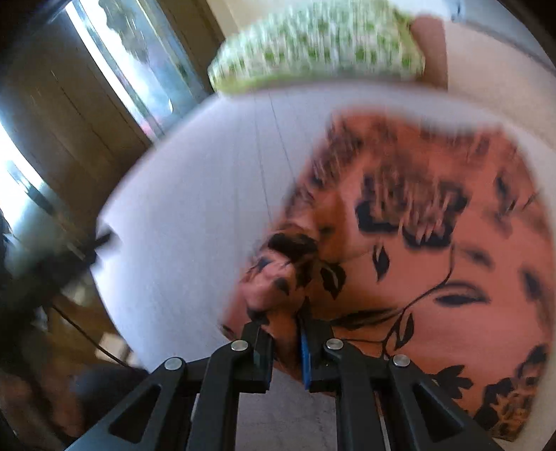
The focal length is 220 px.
Report the point-to-point distance between the orange cloth seen at x=421, y=251 and the spot at x=274, y=338. Tell me briefly.
Answer:
About 0.122 m.
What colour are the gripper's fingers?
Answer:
The gripper's fingers are black.
Checking: how far is the spot at x=282, y=72 from my camera right now? Tell me briefly.
Answer:
Estimated at 0.407 m.
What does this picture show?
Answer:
Black gripper fingers are holding a bunched-up part of a patterned cloth on a pale surface, with a green and white patterned item behind it.
In terms of depth, which comes first from the camera: the spot at x=195, y=149 or the orange cloth seen at x=421, y=251? Answer in a sentence.
Answer:
The orange cloth seen at x=421, y=251 is the nearer one.
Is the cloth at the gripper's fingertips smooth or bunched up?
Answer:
Bunched up.
